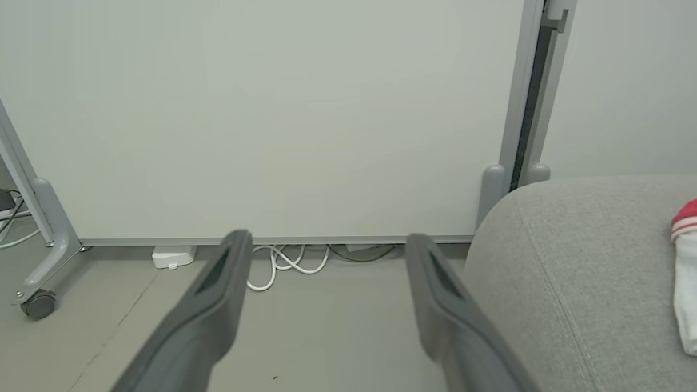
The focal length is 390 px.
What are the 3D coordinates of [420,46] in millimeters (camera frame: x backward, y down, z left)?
(-652, -242, -116)

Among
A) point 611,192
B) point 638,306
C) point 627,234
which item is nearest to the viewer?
point 638,306

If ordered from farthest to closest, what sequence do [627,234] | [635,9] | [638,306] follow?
[635,9]
[627,234]
[638,306]

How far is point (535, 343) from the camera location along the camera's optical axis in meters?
0.307

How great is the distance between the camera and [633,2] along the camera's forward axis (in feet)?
1.968

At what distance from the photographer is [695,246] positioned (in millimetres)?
287

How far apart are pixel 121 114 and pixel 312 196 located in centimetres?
39.9

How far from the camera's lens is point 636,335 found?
0.261 meters

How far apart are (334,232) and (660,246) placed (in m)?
0.597

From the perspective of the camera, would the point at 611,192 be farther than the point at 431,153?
No

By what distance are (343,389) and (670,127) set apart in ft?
2.361

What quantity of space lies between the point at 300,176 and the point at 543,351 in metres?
0.568

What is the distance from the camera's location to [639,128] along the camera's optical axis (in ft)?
2.286

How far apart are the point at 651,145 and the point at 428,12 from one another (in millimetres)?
468

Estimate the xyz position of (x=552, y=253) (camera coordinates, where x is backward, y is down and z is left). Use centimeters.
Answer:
(-36.1, 5.3, -18.8)

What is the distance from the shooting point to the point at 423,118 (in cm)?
71.3

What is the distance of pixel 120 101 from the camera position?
0.721m

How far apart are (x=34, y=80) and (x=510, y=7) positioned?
0.845m

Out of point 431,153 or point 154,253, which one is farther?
point 154,253

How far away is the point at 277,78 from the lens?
2.264ft

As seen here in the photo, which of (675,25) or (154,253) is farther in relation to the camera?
(154,253)

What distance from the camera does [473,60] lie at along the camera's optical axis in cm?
66.0

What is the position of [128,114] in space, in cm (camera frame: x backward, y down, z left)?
(-73.5, -15.6, 42.2)
